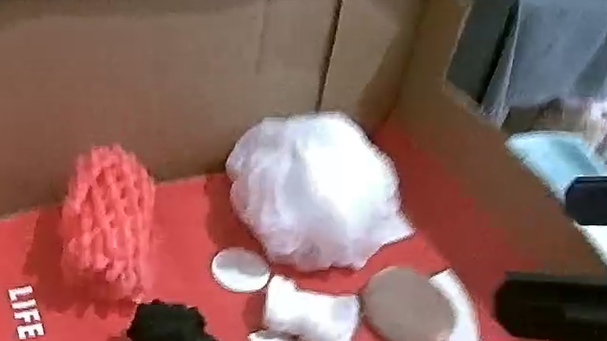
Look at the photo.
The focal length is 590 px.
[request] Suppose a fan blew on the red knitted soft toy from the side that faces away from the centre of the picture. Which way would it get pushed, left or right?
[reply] Right
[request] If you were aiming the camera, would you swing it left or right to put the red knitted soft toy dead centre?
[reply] Left
